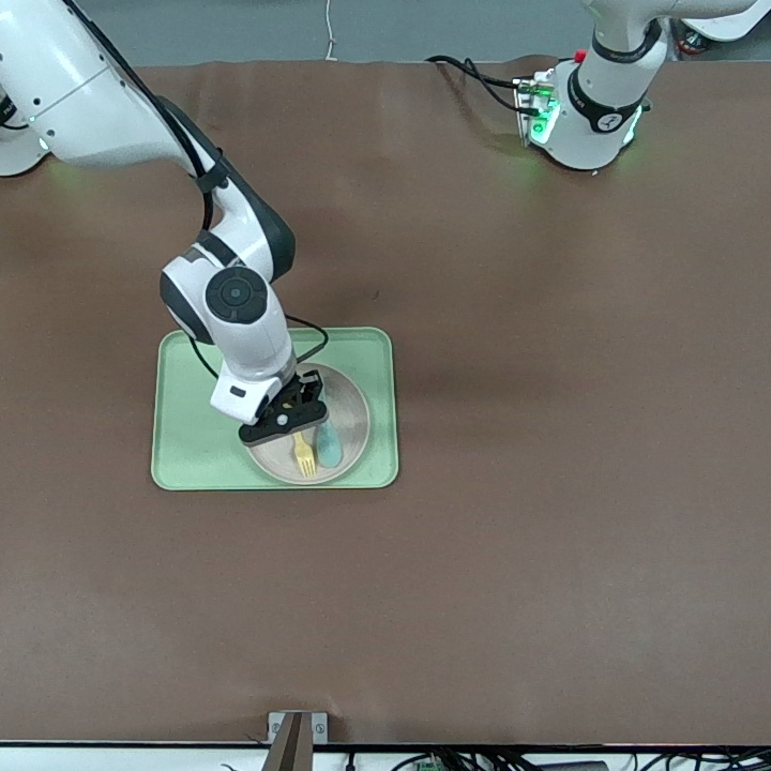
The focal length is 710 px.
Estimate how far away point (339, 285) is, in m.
1.215
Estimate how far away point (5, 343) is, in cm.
119.2
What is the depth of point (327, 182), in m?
1.278
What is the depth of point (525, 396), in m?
1.130
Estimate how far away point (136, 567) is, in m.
1.051
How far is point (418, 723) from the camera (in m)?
0.969
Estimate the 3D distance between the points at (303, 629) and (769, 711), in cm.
64.4
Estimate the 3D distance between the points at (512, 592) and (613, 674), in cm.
16.7
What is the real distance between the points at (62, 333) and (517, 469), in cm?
77.6
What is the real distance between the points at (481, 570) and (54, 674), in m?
0.632
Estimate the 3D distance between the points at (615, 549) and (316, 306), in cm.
59.8
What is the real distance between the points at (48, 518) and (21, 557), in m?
0.067
